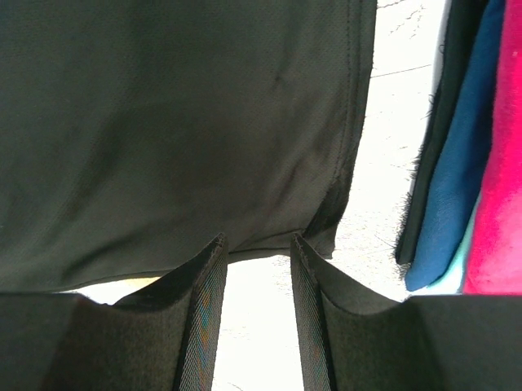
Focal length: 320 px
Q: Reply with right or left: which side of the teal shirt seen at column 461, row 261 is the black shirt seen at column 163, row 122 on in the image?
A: left
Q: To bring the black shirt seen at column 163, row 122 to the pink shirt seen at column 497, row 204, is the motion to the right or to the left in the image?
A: right
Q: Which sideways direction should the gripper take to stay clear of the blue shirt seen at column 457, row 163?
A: left
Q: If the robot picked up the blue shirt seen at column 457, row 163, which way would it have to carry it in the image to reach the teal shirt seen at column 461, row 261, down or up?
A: down
